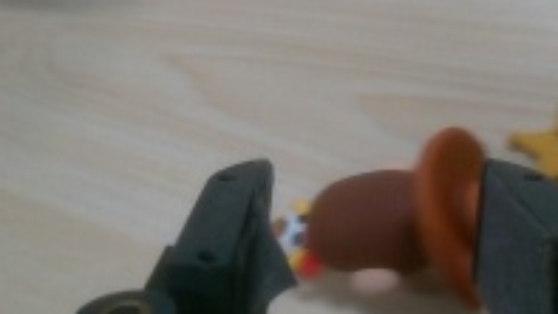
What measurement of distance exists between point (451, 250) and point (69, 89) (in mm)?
177

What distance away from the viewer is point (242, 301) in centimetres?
7.5

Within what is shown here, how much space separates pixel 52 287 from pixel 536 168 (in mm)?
143

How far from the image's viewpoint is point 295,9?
0.720 ft

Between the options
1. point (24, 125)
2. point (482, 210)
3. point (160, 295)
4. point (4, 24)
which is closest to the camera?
point (160, 295)

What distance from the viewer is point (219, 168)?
19.0 centimetres

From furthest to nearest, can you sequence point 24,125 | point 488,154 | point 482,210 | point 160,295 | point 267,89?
point 24,125, point 267,89, point 488,154, point 482,210, point 160,295

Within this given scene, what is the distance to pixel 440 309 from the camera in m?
0.138

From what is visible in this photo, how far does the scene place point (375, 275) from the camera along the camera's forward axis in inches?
5.71

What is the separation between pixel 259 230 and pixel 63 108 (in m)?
0.173

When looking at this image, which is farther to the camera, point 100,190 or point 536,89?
point 100,190

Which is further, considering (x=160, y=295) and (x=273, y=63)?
(x=273, y=63)

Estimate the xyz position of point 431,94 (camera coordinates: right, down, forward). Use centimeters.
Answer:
(4.4, -1.8, 17.5)

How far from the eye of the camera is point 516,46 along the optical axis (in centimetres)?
17.1

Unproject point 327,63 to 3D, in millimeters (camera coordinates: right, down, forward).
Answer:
(16, -30, 198)

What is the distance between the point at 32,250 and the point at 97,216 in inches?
0.96

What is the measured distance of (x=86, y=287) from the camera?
0.602 feet

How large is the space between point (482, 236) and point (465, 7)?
0.374 ft

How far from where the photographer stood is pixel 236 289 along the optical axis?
72mm

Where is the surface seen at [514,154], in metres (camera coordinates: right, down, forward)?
(0.061, -0.001, 0.156)

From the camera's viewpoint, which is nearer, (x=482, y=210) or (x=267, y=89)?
(x=482, y=210)

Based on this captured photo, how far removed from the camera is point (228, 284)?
0.071 metres

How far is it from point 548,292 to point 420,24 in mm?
134
